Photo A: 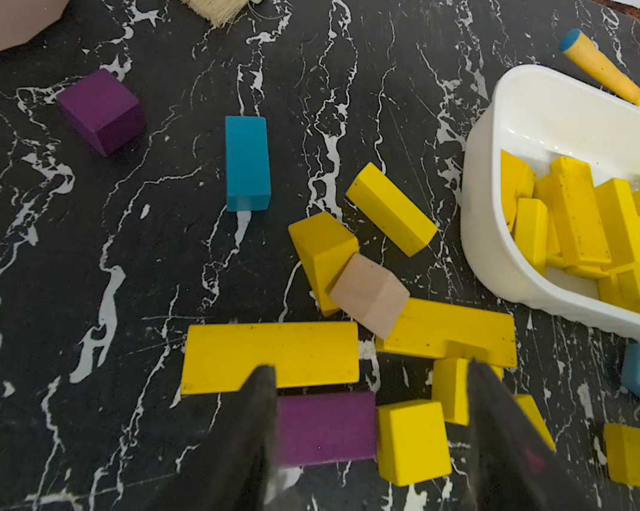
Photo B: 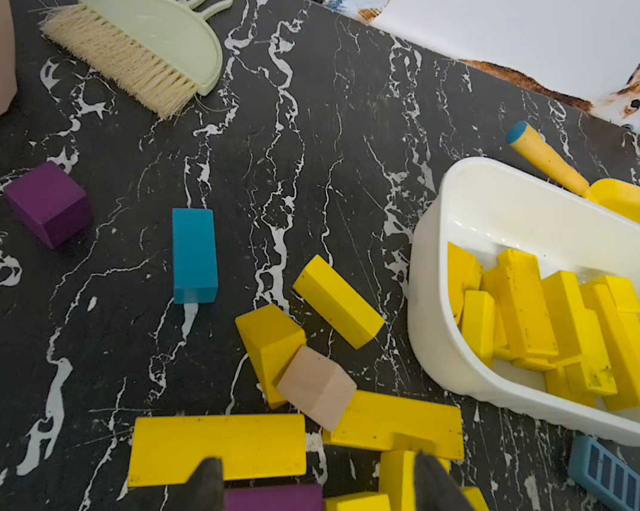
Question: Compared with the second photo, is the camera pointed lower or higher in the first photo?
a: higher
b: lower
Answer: b

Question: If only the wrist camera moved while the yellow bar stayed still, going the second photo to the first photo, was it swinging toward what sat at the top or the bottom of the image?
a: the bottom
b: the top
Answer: a

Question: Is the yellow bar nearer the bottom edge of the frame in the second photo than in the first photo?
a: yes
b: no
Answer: a

